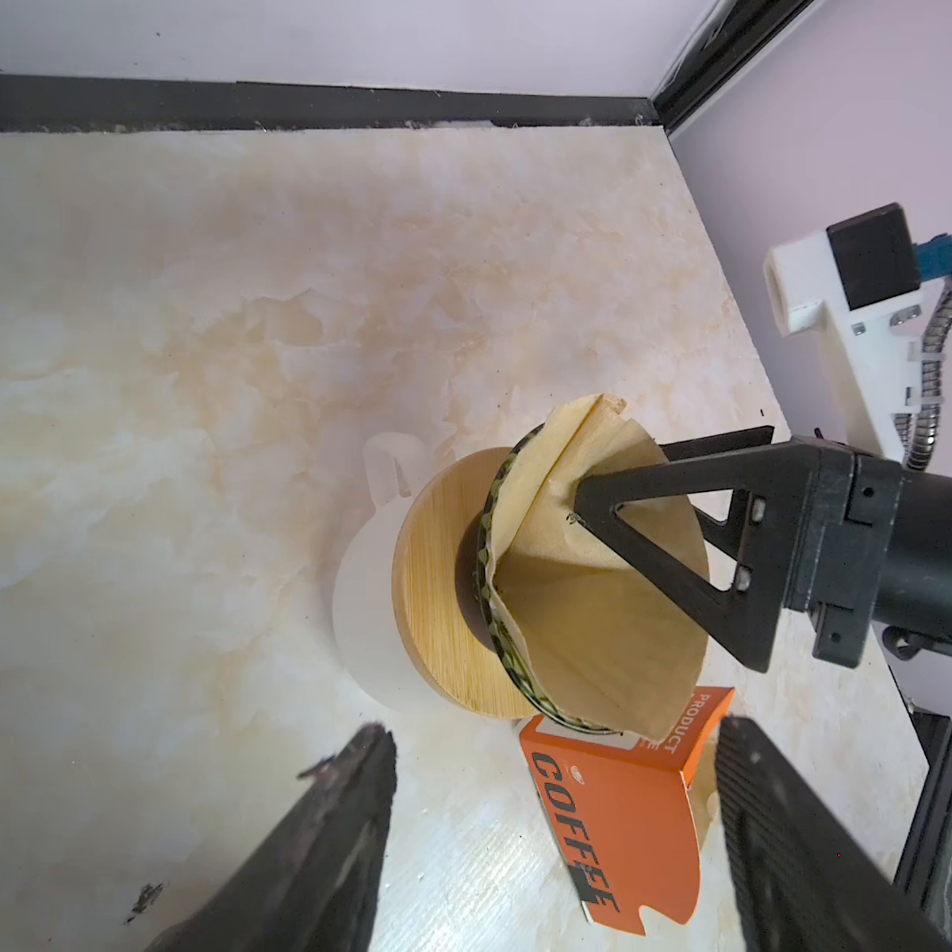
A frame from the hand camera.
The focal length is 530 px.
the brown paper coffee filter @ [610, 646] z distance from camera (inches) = 7.5
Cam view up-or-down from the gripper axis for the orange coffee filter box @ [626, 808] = down
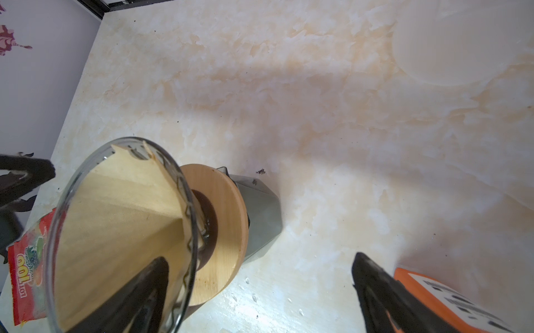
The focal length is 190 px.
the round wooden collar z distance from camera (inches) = 6.0
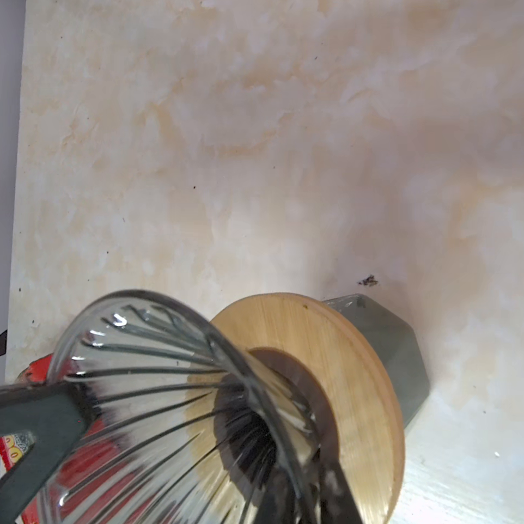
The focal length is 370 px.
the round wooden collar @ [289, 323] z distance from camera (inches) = 5.5
